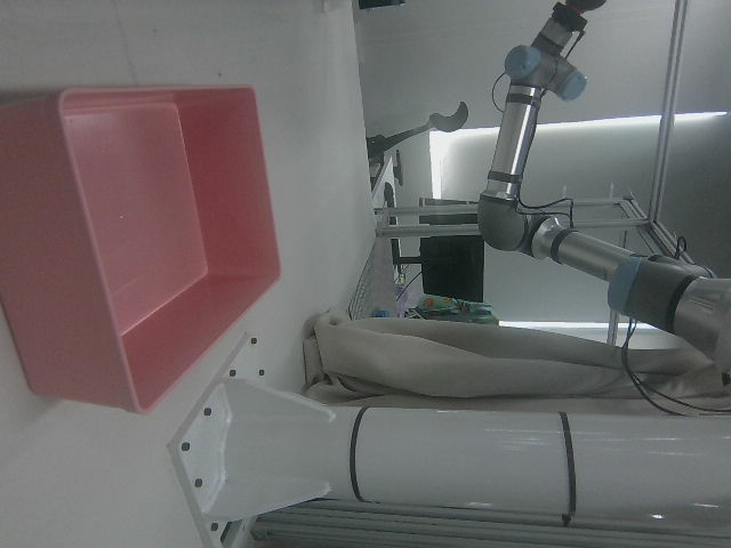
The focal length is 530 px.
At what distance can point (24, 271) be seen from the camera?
0.377m

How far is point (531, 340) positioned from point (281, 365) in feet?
1.592

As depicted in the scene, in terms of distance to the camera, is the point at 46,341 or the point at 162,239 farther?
the point at 162,239

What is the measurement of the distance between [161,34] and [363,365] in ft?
2.130

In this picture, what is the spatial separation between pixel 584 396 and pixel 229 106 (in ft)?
2.516

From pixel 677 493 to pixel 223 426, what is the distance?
0.552 metres

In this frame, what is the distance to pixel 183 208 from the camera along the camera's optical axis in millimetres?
637

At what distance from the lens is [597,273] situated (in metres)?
1.093

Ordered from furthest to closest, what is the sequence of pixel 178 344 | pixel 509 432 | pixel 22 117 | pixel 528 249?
pixel 528 249, pixel 509 432, pixel 178 344, pixel 22 117

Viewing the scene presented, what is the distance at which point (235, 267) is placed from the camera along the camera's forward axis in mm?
674

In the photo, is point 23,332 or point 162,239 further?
point 162,239

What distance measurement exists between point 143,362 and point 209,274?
218mm

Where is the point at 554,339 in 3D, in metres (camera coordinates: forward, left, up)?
(1.022, -0.363, -0.128)

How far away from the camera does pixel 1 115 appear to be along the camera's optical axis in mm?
340

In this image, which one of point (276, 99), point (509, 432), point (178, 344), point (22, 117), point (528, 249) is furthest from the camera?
point (528, 249)

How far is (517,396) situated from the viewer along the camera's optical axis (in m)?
0.960

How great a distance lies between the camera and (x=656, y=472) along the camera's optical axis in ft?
1.986

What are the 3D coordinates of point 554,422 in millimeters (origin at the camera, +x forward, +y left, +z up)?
(652, -232, -185)

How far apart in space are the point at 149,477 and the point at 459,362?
1.900 feet

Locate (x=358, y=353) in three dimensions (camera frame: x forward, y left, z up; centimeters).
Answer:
(101.7, 1.8, -15.4)

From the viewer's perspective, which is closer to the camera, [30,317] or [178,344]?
[30,317]

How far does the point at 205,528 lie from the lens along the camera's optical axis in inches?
25.48

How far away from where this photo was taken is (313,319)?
1.102 metres
